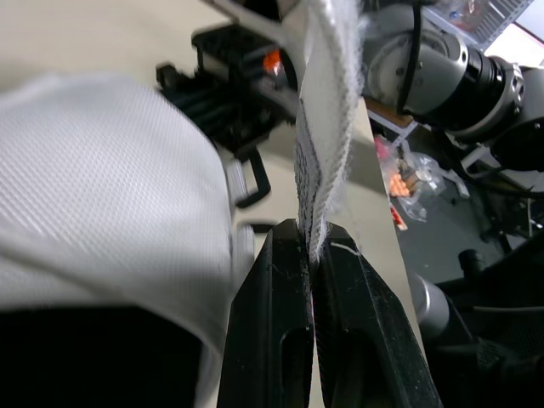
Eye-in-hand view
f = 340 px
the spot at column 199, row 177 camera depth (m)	0.12
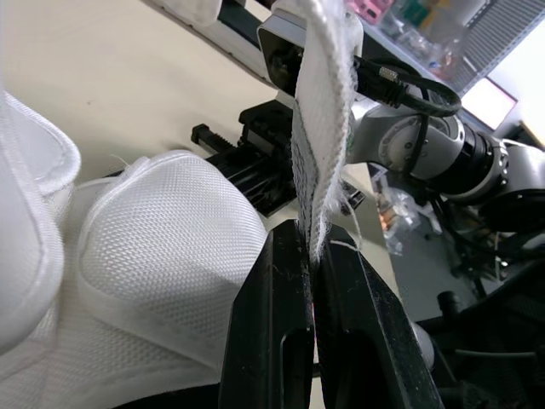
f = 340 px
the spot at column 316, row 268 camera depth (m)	0.07
